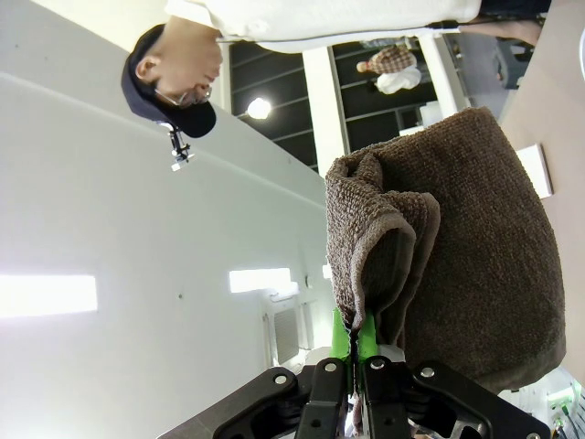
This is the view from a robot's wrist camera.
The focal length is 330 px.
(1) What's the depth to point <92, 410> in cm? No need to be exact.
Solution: 128
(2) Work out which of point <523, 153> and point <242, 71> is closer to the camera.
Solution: point <523, 153>
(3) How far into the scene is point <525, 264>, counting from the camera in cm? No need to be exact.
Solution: 13
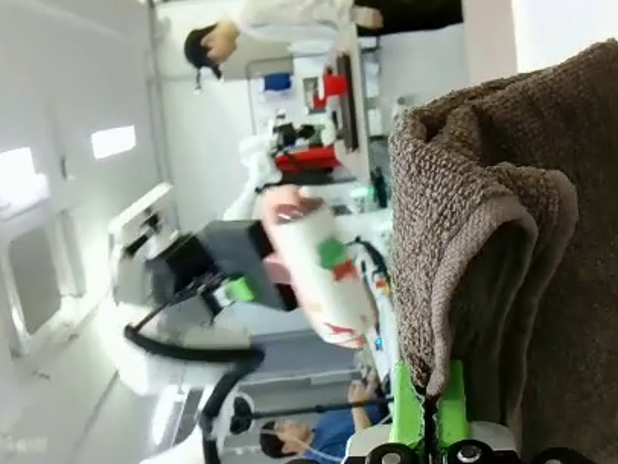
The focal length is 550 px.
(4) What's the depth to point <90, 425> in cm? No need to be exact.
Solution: 318
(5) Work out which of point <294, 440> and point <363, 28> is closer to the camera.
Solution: point <363, 28>
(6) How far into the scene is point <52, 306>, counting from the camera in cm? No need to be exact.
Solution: 295
